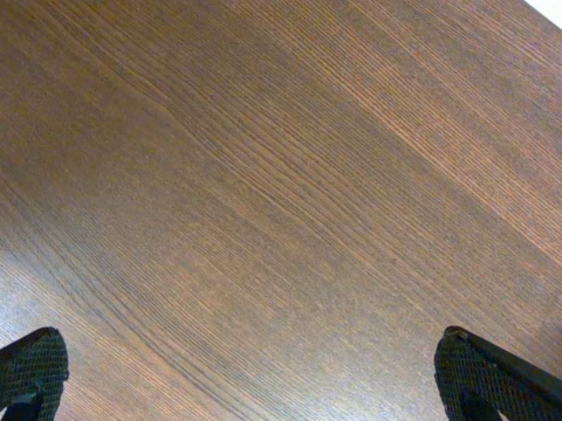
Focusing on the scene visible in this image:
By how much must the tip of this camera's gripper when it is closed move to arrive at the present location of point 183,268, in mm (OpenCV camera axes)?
(-75, 15, 220)

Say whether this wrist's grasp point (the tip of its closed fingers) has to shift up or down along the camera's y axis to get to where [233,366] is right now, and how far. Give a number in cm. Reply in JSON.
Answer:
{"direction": "down", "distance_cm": 9.9}

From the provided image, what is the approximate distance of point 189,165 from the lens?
0.312 metres

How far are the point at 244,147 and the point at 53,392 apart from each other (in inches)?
9.76

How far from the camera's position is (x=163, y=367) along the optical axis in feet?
1.040

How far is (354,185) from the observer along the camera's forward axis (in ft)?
1.047

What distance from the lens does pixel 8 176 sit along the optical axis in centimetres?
30.5

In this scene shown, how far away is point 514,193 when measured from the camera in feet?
1.068

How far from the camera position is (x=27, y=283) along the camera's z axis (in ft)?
1.013

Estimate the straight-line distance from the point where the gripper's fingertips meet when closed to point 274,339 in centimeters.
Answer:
23.8

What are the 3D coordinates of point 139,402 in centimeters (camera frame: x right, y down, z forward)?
(-12.2, 16.6, 31.7)

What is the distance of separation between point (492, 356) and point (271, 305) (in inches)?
9.90

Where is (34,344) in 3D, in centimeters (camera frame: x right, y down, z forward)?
(-5.4, 2.9, 7.9)

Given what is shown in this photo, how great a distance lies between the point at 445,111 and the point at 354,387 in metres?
0.243

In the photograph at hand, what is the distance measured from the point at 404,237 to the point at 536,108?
15.1 centimetres

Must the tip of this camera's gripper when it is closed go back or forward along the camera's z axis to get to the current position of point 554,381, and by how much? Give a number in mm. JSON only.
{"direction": "back", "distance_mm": 26}

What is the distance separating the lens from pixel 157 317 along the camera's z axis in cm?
31.5

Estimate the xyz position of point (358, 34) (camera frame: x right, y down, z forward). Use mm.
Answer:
(63, -144, 315)

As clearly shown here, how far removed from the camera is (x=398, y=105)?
0.319 m

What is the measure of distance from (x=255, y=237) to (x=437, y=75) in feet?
0.656

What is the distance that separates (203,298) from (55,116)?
197 mm

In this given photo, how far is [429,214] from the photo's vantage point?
323 millimetres
